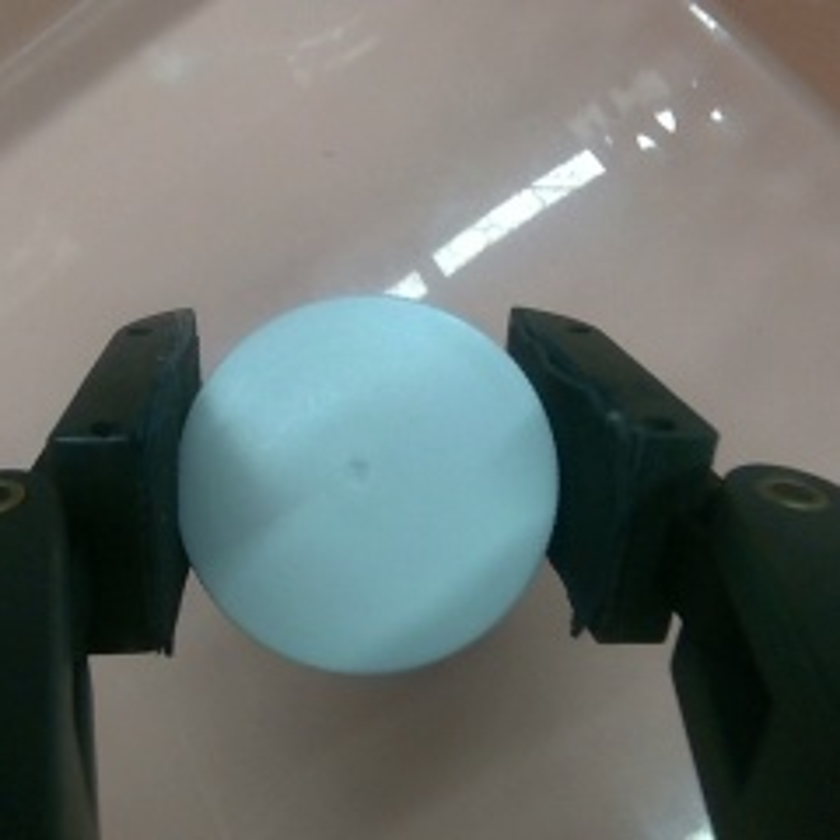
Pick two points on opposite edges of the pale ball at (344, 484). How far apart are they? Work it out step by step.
Actual span ≈ 3.8 cm
Opposite edges: (180, 484), (558, 484)
Span in pixels = 558 − 180 = 378 px
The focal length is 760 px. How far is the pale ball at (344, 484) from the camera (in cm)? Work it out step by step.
Distance from the camera = focal length × actual span ÷ span in pixels = 760 × 3.8 ÷ 378 = 7.6 cm
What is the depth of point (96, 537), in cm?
7.3
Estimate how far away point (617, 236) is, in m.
0.137
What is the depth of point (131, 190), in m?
0.159
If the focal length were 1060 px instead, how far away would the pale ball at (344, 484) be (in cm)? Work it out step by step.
Distance from the camera = focal length × actual span ÷ span in pixels = 1060 × 3.8 ÷ 378 = 10.7 cm
